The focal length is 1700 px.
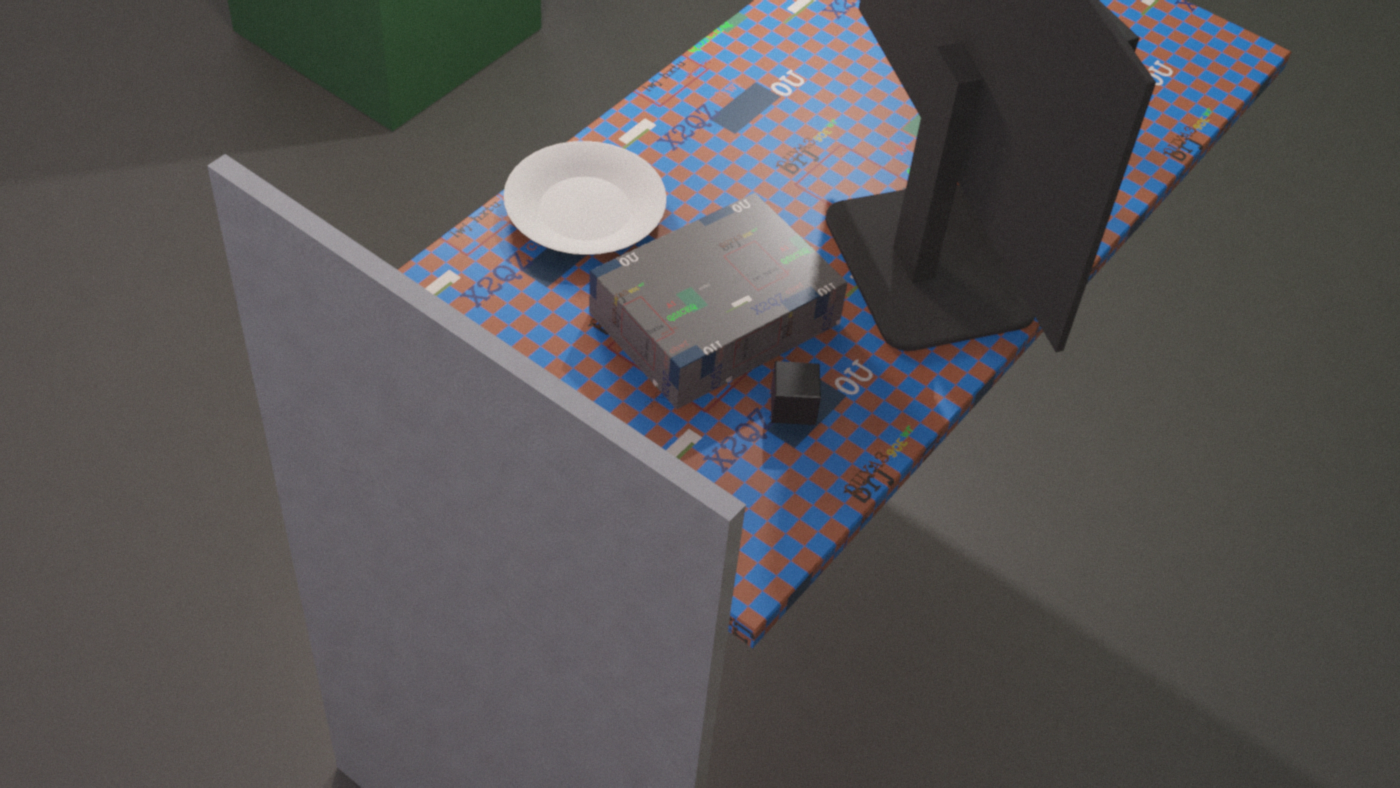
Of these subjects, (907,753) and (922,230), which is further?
(907,753)

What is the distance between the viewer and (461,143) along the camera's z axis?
10.224 ft

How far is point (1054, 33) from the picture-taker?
143.6 cm

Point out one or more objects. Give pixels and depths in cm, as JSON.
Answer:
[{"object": "monitor", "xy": [1016, 157], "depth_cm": 155.1}, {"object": "cube", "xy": [795, 393], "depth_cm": 163.4}]

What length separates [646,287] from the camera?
5.526 ft

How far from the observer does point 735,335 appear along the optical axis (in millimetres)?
1651

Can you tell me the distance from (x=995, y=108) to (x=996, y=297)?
0.873ft

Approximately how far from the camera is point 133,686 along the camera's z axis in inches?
93.24

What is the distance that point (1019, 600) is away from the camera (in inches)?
100.51

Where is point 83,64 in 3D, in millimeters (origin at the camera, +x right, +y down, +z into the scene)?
(-1157, -618, 3189)

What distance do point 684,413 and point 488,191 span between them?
4.828ft

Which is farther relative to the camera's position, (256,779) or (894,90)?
(256,779)

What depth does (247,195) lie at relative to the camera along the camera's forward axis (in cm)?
144.6

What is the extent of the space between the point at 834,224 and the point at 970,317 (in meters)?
0.186

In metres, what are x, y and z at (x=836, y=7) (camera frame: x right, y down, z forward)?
(0.168, -0.476, 2.092)

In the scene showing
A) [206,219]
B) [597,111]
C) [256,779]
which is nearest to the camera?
[256,779]

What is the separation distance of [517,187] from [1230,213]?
1.752 metres

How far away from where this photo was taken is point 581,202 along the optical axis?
1840 mm
